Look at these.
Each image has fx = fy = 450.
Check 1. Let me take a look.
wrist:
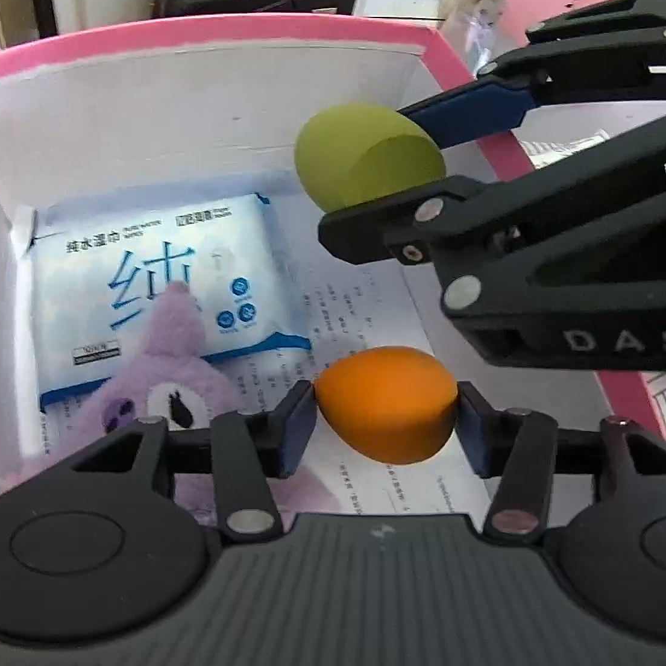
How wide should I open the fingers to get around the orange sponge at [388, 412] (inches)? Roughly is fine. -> about 2 inches
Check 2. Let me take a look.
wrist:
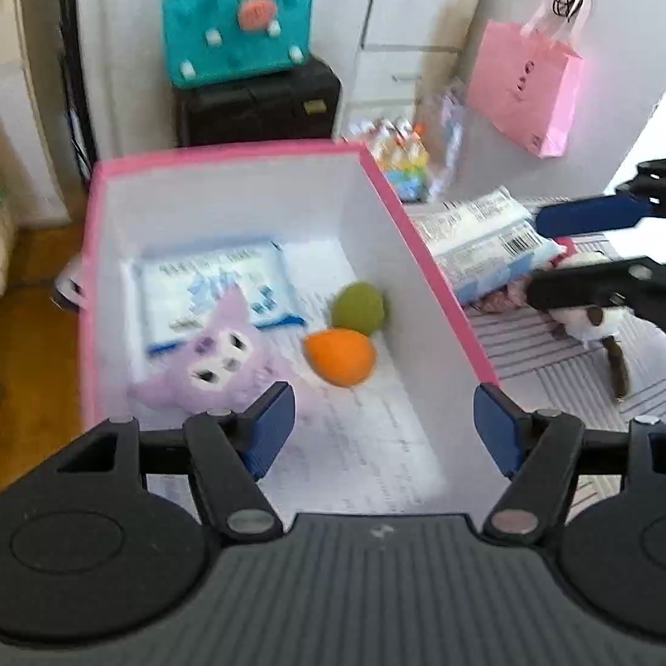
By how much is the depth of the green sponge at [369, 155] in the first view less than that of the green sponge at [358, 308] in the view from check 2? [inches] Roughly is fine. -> 8 inches
